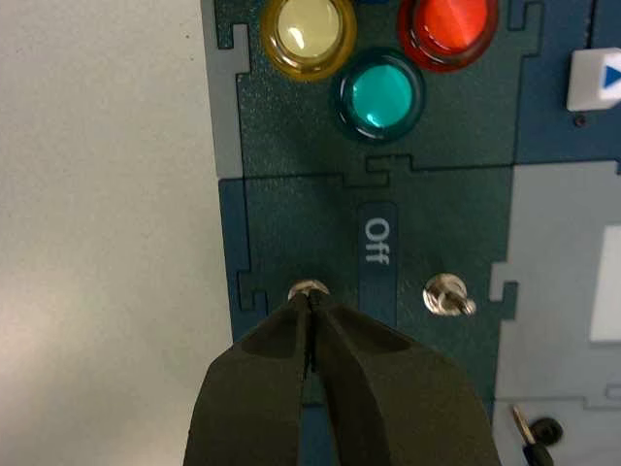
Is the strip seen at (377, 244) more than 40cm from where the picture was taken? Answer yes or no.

No.

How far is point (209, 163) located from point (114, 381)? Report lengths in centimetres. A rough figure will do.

16

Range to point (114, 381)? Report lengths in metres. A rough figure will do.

0.27

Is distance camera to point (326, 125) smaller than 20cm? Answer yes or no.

Yes.

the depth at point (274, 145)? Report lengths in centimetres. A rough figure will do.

15

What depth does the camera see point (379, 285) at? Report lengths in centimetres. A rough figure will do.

17

